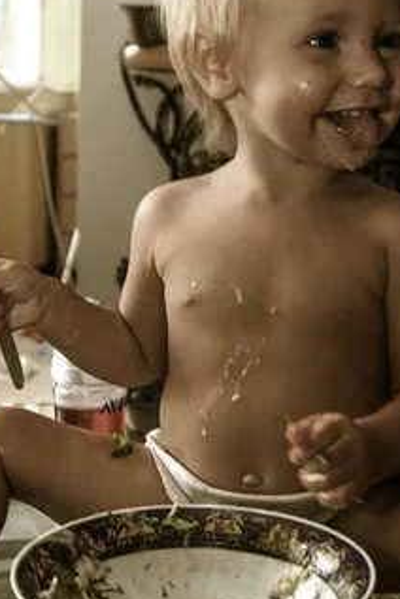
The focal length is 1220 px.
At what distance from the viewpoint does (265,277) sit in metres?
0.78

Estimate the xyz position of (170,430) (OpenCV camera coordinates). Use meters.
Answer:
(-0.02, 0.09, 0.80)

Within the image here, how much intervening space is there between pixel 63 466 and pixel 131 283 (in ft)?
0.53

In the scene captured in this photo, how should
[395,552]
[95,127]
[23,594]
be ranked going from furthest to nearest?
[95,127]
[395,552]
[23,594]

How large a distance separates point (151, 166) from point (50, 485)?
144cm

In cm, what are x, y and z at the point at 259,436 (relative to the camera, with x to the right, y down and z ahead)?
(4, 9, 77)

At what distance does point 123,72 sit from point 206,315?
1.35 metres

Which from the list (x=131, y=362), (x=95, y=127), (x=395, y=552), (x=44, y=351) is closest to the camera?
(x=395, y=552)

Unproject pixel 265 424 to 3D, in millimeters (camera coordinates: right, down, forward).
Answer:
(41, 78, 767)

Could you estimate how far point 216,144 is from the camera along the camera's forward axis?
0.90 meters

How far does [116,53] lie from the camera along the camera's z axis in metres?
2.10

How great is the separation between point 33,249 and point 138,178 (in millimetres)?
2458

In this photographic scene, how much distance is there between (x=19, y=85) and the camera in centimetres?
469

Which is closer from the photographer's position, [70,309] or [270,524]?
[270,524]

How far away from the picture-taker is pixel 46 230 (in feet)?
15.3

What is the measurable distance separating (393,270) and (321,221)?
6 centimetres

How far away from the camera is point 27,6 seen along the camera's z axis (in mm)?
4880

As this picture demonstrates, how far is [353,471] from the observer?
608 mm

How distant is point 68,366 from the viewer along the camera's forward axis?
959 mm

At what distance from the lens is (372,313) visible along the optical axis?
0.77 m

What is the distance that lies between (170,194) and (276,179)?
9cm

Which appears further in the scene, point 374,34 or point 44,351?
point 44,351

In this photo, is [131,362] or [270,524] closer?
[270,524]
